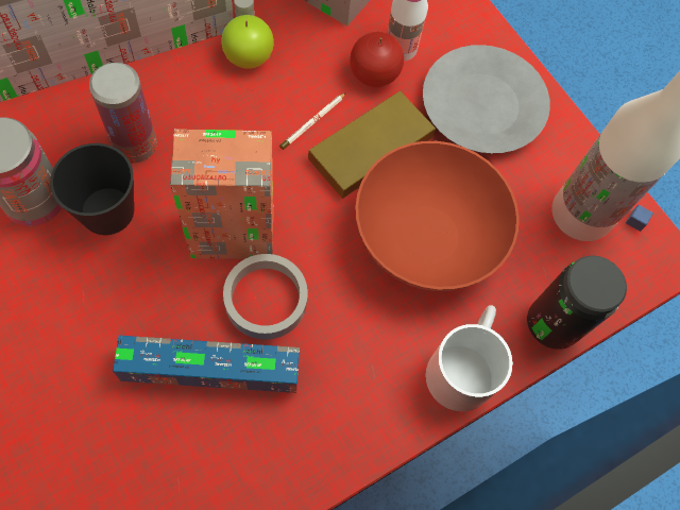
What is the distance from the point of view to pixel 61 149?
3.032 ft

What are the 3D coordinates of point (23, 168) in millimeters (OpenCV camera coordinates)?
(-325, -89, 782)

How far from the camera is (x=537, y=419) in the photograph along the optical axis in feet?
5.357

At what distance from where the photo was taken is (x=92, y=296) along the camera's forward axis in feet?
2.808

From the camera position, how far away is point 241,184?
2.355 ft

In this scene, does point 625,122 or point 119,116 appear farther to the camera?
point 119,116

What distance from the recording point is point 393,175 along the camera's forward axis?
2.966 feet

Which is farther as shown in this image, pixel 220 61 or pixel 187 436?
pixel 220 61

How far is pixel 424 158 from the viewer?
0.904 m

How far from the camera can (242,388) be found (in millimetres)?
823

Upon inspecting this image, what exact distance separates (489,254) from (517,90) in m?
0.248

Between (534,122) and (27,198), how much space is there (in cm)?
60.9

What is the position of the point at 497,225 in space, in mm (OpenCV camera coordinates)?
(181, -34, 887)

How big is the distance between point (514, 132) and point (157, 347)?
20.00 inches

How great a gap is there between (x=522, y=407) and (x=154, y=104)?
41.47 inches

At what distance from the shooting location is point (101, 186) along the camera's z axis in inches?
35.38

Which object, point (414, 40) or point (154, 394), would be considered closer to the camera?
point (154, 394)
